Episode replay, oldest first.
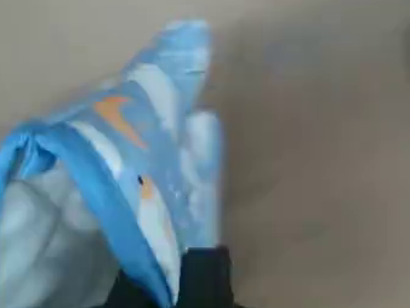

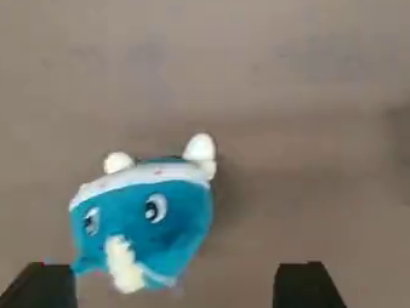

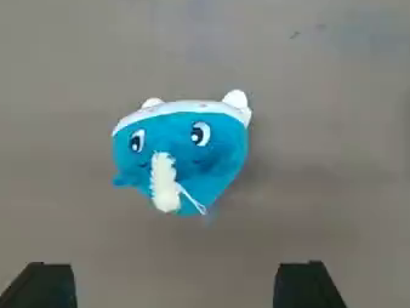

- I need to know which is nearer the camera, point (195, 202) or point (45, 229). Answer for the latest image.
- point (195, 202)
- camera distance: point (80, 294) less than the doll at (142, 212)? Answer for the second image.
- no
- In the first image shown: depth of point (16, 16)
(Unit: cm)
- about 41.0 centimeters
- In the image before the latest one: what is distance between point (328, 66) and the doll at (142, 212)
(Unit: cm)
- about 28.8 centimeters
